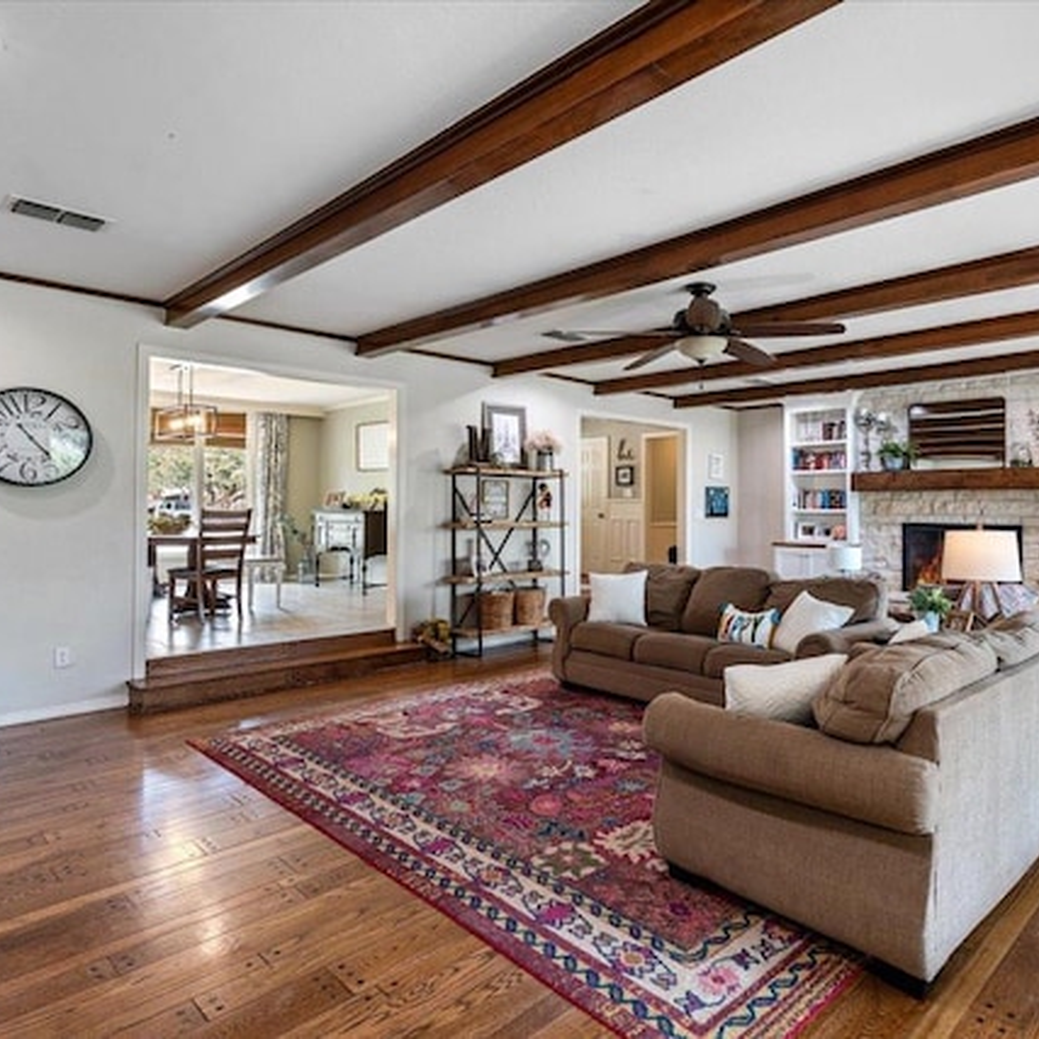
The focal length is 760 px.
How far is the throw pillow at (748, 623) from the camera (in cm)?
462.9
